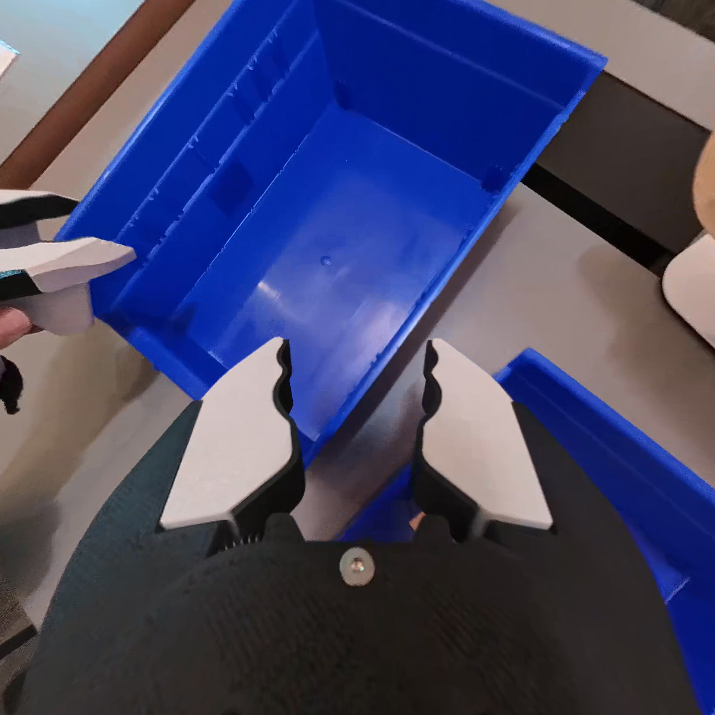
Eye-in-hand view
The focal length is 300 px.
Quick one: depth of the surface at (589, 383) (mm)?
Close to 228 mm.
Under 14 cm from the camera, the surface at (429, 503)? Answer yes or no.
yes
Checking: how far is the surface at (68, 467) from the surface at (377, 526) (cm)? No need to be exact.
It comes to 31 cm.
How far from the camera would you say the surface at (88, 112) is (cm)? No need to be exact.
I'd estimate 33 cm.
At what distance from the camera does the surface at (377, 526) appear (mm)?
That's 173 mm.
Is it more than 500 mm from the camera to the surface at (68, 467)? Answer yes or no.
no
